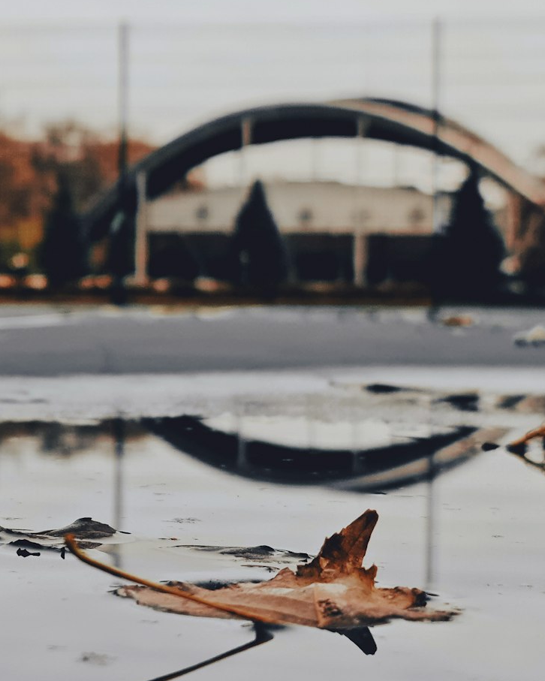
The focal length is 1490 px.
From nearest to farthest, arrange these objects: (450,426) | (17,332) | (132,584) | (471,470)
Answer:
(132,584), (471,470), (450,426), (17,332)

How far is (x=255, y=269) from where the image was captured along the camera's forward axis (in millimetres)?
64316

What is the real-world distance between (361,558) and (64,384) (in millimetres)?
10509

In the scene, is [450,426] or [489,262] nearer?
[450,426]

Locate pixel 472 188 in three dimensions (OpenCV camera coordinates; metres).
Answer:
(8.60, -6.55, 63.77)

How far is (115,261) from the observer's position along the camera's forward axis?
5071 cm

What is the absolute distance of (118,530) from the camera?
250 inches

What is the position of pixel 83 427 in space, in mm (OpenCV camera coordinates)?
(-1385, 639, 10919)

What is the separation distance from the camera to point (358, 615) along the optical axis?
15.2ft

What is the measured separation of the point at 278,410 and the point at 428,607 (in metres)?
7.84

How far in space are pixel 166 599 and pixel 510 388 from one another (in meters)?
11.0

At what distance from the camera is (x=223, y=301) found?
56.2 metres

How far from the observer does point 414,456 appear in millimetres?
9345

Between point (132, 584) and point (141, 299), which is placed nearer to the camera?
point (132, 584)

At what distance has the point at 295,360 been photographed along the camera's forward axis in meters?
20.4

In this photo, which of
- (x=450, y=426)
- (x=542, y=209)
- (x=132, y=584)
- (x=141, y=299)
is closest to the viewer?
(x=132, y=584)

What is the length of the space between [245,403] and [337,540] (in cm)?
824

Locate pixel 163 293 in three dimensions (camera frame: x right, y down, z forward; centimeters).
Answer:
(-416, -180, 5661)

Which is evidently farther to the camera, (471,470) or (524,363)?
(524,363)

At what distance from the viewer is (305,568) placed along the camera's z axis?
5.05 m

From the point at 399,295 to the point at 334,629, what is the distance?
53.5 metres

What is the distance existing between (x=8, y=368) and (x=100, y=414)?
19.9 ft

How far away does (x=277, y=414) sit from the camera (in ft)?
40.3
